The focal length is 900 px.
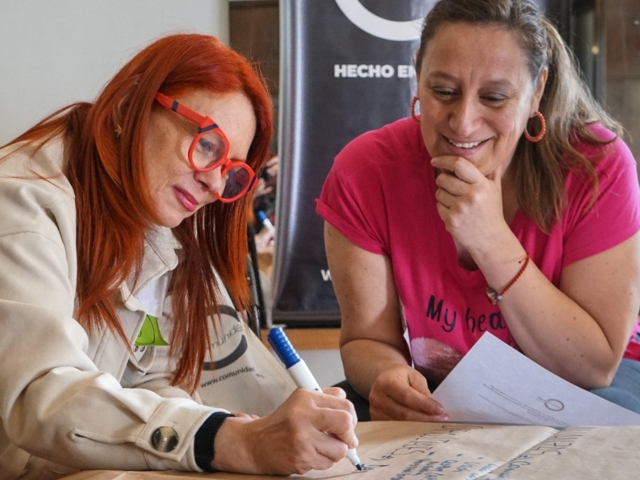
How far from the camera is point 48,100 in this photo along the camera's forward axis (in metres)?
2.93

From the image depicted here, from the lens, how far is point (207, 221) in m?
1.29

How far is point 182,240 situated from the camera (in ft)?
4.14

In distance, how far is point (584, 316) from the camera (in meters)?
1.41

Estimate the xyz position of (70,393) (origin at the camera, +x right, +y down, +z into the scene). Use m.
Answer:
(-0.23, 0.14, 0.82)

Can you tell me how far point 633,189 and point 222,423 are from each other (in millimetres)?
932

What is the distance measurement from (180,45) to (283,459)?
1.76 feet

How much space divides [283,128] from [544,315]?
3.74 ft

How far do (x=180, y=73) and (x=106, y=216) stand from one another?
0.65 ft

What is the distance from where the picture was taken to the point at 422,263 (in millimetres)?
1514

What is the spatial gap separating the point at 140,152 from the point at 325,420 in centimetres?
42

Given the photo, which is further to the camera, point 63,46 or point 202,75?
point 63,46

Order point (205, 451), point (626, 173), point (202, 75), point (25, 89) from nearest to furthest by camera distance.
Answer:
point (205, 451) → point (202, 75) → point (626, 173) → point (25, 89)

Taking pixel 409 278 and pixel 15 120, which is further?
pixel 15 120

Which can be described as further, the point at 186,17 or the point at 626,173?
the point at 186,17

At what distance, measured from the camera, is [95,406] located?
2.69ft

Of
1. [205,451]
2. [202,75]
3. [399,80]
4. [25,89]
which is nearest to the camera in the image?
[205,451]

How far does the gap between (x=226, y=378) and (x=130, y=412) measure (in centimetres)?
51

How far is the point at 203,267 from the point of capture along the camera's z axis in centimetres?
129

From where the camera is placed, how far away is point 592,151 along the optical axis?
5.02 ft

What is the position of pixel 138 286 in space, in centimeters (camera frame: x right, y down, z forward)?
(-23, 6, 114)

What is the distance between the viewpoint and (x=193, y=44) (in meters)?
1.11

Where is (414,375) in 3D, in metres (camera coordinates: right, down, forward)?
(0.14, 0.20, 1.32)
